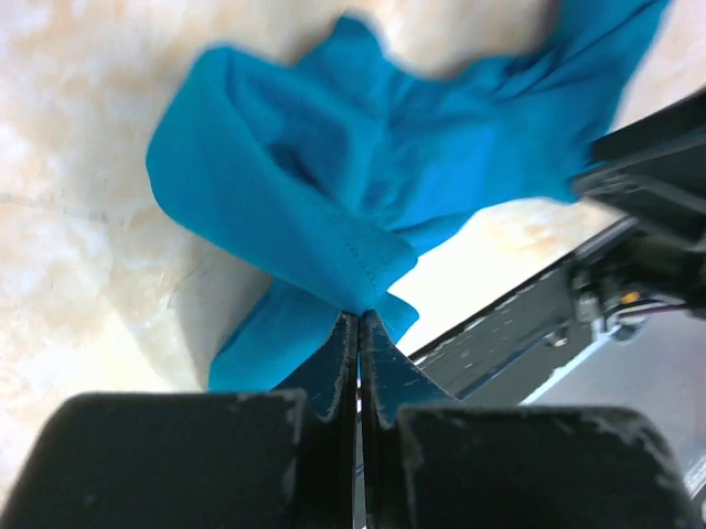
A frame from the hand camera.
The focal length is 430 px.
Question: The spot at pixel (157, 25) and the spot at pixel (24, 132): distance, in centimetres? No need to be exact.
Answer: 8 cm

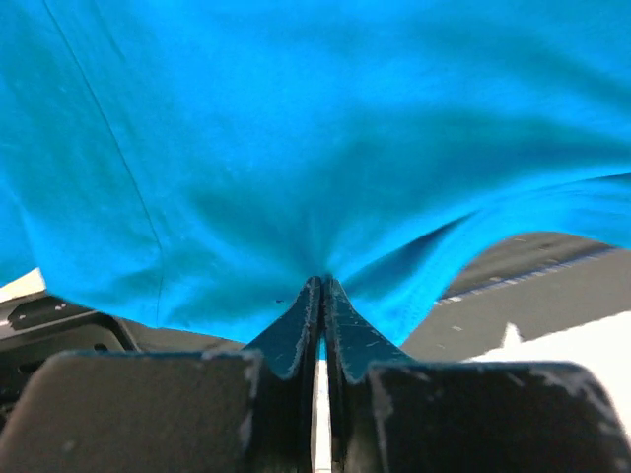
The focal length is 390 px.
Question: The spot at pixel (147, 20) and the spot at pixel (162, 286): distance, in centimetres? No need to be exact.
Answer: 11 cm

